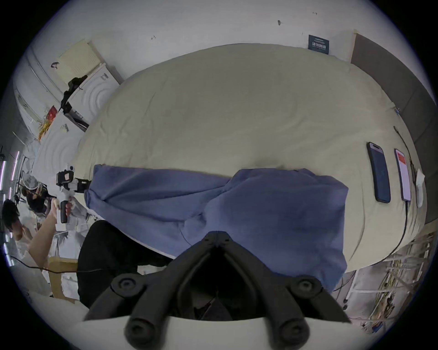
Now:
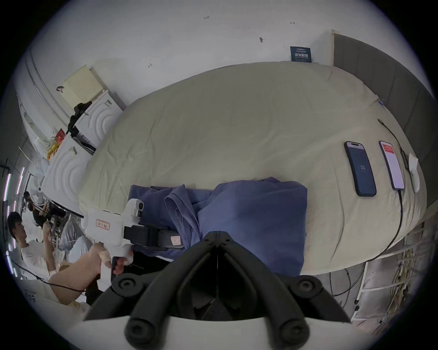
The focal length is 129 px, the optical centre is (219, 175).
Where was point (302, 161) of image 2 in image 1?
[331, 155]
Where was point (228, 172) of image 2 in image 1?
[248, 156]
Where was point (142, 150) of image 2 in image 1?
[138, 124]
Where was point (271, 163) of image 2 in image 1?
[299, 151]
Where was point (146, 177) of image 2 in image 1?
[142, 156]
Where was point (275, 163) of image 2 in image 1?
[303, 152]
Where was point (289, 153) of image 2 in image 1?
[318, 143]
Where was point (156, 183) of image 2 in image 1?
[153, 165]
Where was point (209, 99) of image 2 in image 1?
[221, 72]
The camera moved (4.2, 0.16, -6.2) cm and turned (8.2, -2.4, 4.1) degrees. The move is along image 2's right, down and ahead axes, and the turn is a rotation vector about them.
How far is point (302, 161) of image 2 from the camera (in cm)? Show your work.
In image 1: (331, 155)
Lens distortion: too large to triangulate
Depth ≈ 25.0 cm
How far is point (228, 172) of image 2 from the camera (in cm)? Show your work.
In image 1: (248, 156)
Lens distortion: small
Corrected for the turn = (248, 156) rotated by (-8.2, 2.4, -4.1) degrees = (253, 172)
Shift in x = 253 - 228 = 25 px
Pixels from centre = 253 - 219 = 34 px
Depth = (focal length * move right - pixels from centre * move ahead) / shift = (129 * 4.2 - 34 * (-6.2)) / 25 = (541.8 - (-210.8)) / 25 = 752.6 / 25 = 30.1 cm
